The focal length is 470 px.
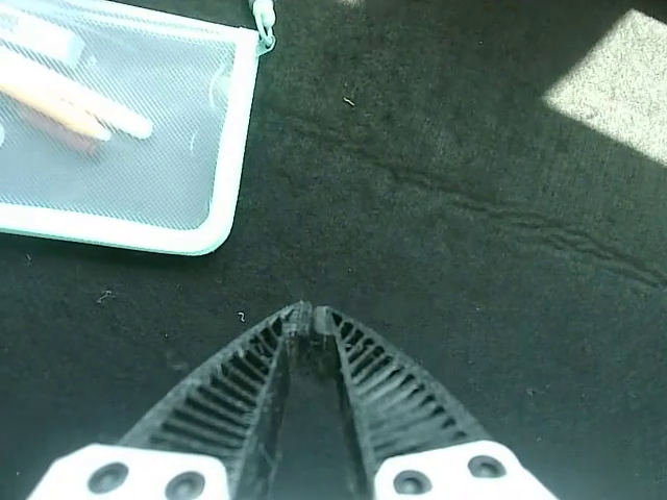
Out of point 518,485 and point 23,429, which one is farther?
point 23,429

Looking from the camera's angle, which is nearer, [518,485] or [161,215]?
[518,485]

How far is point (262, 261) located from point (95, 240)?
0.086 metres

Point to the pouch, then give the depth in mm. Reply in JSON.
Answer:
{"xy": [198, 177], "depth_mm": 262}

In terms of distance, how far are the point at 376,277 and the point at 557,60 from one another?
0.643ft

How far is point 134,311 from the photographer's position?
0.251m

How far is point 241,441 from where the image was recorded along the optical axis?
0.087 meters

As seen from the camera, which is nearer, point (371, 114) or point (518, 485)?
point (518, 485)

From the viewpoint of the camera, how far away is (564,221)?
0.306m

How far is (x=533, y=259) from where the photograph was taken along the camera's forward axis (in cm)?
29.8

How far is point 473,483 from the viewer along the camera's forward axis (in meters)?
0.073

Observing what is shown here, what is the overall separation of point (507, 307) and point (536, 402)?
2.29 inches

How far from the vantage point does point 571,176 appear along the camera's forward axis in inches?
12.27

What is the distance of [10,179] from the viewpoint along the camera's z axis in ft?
0.798

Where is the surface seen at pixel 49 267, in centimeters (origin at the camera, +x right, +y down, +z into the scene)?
(-15.5, 0.9, 24.4)

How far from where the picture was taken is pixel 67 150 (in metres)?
0.250

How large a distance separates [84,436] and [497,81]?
0.318m

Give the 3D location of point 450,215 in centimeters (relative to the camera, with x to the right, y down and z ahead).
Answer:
(6.4, -2.2, 29.3)
